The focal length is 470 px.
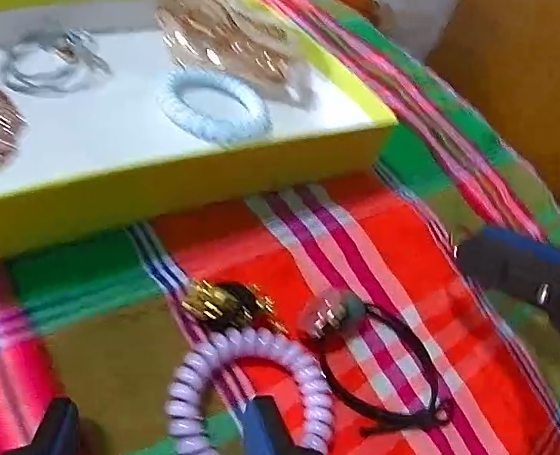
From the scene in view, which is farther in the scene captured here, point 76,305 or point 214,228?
point 214,228

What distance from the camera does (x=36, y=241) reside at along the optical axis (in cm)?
13.6

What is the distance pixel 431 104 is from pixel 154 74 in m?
0.201

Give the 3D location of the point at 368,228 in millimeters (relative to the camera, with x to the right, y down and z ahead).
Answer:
(40, 0, 210)

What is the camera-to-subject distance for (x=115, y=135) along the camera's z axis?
0.189 metres

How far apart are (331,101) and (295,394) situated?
15.9 centimetres

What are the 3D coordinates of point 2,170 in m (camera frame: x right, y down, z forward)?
(-0.102, -0.024, 0.155)

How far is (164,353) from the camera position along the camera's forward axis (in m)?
0.136

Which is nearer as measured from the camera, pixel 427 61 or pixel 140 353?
pixel 140 353

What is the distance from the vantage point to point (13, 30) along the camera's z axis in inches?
8.22

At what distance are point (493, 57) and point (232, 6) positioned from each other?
1070 millimetres

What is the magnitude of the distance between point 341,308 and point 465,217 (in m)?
0.130

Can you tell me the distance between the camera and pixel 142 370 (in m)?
0.130

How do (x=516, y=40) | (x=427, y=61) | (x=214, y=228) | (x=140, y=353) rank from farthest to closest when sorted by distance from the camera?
(x=427, y=61) → (x=516, y=40) → (x=214, y=228) → (x=140, y=353)

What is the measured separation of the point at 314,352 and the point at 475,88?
3.945ft

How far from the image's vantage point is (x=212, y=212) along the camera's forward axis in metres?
0.182

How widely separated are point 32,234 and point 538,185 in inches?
13.31

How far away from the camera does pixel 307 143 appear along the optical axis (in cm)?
18.3

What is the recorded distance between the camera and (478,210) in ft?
0.856

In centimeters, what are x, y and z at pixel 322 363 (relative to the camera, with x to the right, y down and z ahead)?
(1.5, 4.4, 15.3)

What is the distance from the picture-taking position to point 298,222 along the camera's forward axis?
0.642 ft

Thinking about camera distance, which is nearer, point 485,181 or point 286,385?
point 286,385

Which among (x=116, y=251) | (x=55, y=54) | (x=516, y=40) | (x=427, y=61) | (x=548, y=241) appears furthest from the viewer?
(x=427, y=61)
